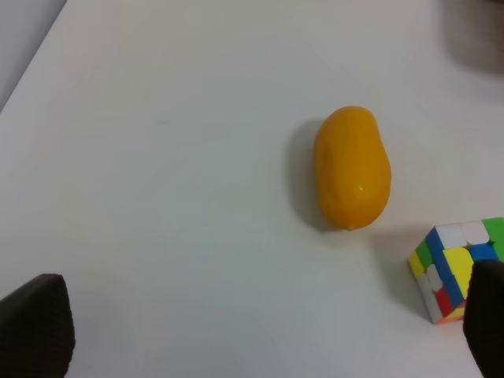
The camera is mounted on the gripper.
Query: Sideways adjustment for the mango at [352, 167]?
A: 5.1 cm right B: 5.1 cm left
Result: A: 5.1 cm right
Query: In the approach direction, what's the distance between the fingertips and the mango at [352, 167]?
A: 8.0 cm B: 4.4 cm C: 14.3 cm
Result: C: 14.3 cm
